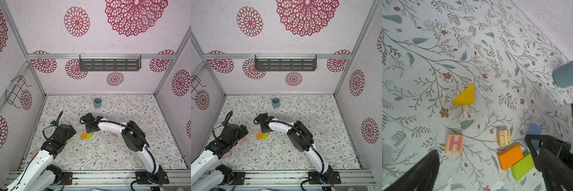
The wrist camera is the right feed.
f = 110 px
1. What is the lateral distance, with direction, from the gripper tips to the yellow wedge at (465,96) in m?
I'd say 0.049 meters left.
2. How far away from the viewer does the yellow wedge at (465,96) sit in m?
Somewhere near 0.212 meters.
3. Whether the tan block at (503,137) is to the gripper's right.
yes
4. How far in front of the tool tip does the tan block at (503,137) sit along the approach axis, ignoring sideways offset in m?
About 0.112 meters, forward only.
